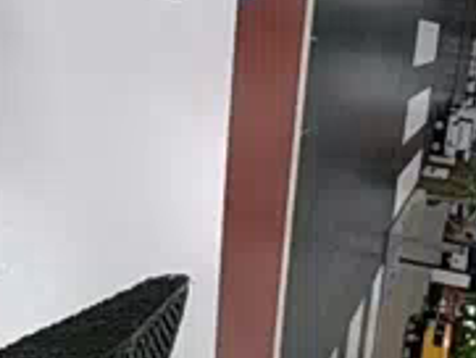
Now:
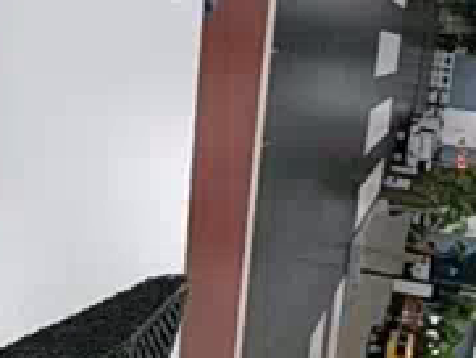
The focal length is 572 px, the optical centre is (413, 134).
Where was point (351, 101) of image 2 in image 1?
[389, 90]
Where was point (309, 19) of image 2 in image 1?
[348, 8]
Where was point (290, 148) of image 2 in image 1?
[329, 137]
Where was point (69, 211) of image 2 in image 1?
[99, 177]
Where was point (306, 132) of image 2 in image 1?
[344, 121]
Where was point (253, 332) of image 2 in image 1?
[293, 319]
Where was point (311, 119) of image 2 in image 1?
[350, 108]
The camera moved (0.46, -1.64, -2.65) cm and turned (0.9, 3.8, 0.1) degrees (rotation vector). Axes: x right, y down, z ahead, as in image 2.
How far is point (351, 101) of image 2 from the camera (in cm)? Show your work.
Match in image 1: (389, 90)
Lens distortion: small
Without the rotation = (389, 90) rotated by (-0.9, -3.8, -0.1) degrees = (351, 99)
Disparity in y = 99 - 101 = -2 px, too small to triangulate
Depth ≈ 547.7 cm
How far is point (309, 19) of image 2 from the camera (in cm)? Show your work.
Match in image 1: (348, 8)
Lens distortion: small
Without the rotation = (348, 8) rotated by (-0.9, -3.8, -0.1) degrees = (309, 16)
Disparity in y = 16 - 19 = -3 px, too small to triangulate
Depth ≈ 374.9 cm
